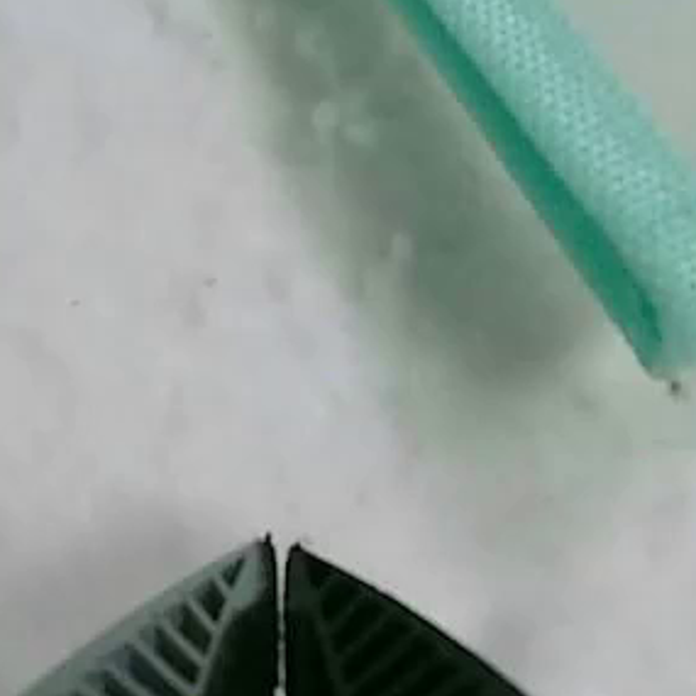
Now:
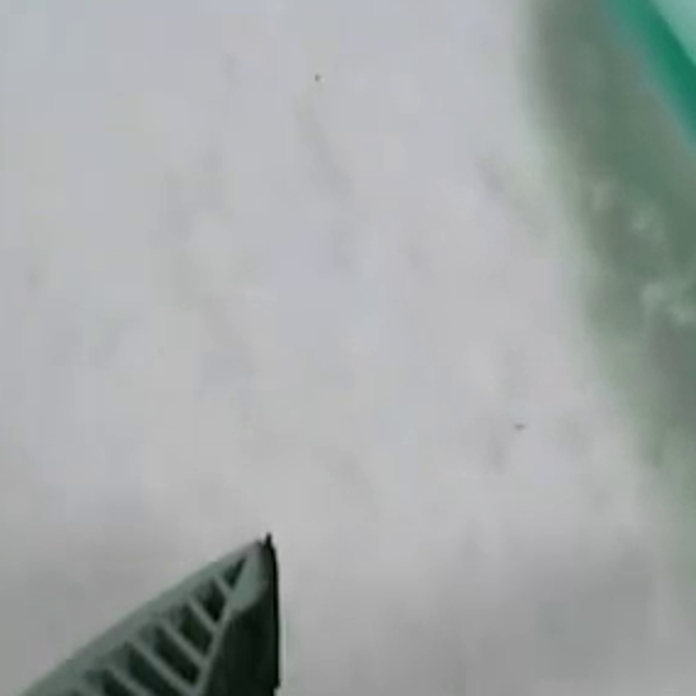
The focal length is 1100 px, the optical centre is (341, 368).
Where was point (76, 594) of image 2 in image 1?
out of view
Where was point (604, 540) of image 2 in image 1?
[313, 389]
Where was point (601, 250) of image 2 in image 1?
[278, 79]
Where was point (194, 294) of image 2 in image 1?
out of view
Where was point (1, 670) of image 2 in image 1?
out of view
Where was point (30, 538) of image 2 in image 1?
out of view
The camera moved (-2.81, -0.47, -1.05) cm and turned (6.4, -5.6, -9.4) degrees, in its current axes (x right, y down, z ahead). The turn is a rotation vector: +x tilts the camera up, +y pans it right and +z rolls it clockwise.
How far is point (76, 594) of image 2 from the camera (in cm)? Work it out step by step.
Same point in image 1: out of view, so can't triangulate
Depth ≈ 16.7 cm
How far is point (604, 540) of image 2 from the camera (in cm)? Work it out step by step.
Same point in image 1: (313, 389)
Lens distortion: small
Corrected for the turn = (313, 389) rotated by (-6.4, 5.6, 9.4) degrees = (407, 516)
Shift in x = 407 − 604 = -197 px
Pixels from centre = 407 − 341 = 66 px
Depth = (focal length × move right − pixels from centre × move ahead) / shift = (1100 × (-2.81) − 66 × (-1.05)) / (-197) = (-3091 − (-69.3)) / (-197) = -3021.7 / (-197) = 15.3 cm
